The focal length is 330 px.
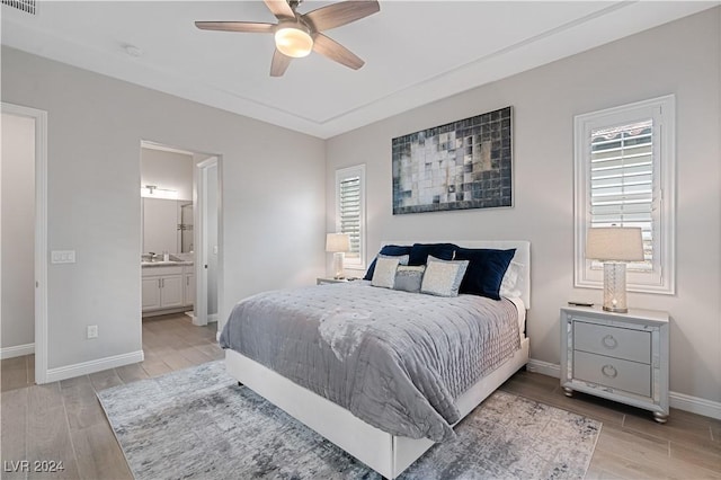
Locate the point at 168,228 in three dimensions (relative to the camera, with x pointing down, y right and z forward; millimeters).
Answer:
(-223, -3626, 6191)

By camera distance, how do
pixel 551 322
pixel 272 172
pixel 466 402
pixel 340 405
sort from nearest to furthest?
pixel 340 405, pixel 466 402, pixel 551 322, pixel 272 172

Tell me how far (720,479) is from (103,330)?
15.8 ft

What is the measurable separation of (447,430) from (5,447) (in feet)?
8.73

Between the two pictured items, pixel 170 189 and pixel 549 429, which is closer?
pixel 549 429

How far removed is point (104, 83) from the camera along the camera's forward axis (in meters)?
3.36

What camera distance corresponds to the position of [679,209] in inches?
98.3

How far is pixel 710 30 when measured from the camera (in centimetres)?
239

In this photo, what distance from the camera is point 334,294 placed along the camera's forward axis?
2.85m

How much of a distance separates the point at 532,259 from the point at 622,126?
4.43 feet

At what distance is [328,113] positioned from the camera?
450 cm

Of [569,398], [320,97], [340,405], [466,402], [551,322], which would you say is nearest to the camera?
[340,405]

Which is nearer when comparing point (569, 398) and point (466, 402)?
point (466, 402)

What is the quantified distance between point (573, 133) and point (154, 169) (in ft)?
21.1

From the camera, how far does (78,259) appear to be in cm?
319

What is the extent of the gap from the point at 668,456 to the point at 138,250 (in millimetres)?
4676

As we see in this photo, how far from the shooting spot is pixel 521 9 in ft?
8.10

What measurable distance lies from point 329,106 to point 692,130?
11.6ft

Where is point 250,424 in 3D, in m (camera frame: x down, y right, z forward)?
(1.29, -0.77, 2.30)

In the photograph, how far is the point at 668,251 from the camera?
254 cm

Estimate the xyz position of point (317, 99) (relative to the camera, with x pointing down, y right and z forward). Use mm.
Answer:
(-1740, -538, 4070)

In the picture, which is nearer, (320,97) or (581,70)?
(581,70)

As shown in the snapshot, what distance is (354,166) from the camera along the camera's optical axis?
16.7 feet
